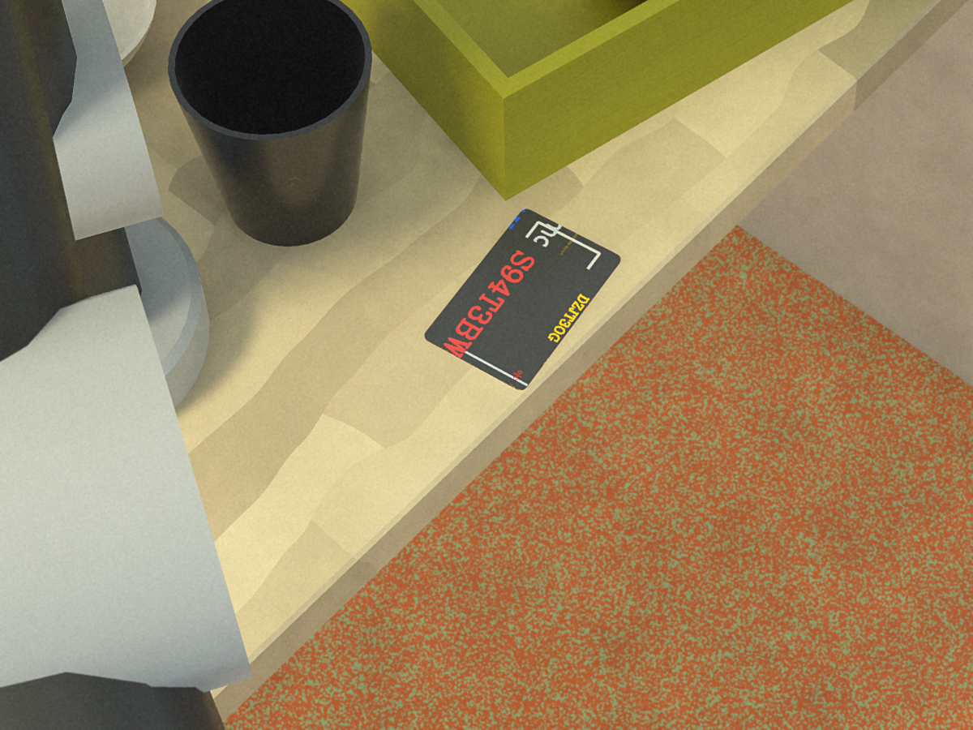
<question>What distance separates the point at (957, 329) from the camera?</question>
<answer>1.822 meters.</answer>
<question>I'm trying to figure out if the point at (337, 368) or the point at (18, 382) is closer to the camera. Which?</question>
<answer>The point at (18, 382).</answer>
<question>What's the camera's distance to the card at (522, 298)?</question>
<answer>0.955 meters.</answer>
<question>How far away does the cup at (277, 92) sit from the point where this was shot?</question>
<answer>0.979 meters.</answer>
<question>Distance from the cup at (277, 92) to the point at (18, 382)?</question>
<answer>0.549 meters.</answer>
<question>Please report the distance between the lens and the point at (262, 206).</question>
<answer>0.941 meters.</answer>
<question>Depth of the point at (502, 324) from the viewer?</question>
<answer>0.948 meters.</answer>
